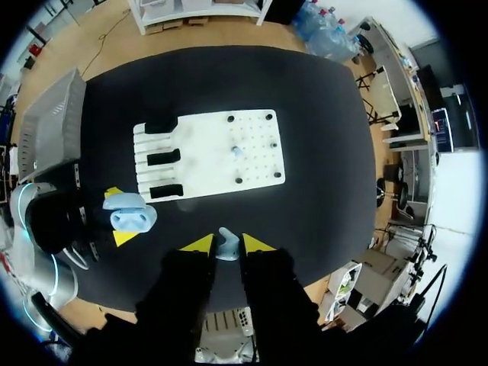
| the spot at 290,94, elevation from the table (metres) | 0.00 |
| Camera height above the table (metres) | 0.31 |
